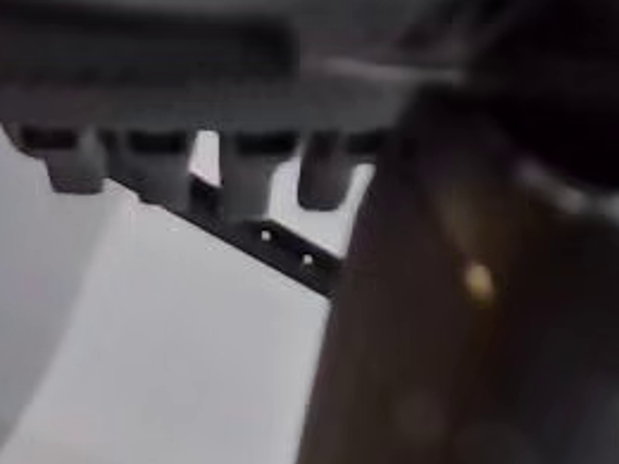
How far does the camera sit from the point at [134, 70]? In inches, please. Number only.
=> 2.2
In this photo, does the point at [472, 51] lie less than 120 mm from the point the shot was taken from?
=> yes
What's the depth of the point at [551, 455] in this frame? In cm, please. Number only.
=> 4.6
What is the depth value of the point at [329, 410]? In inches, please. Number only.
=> 2.4
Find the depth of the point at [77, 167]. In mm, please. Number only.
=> 121
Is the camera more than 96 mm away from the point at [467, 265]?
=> no
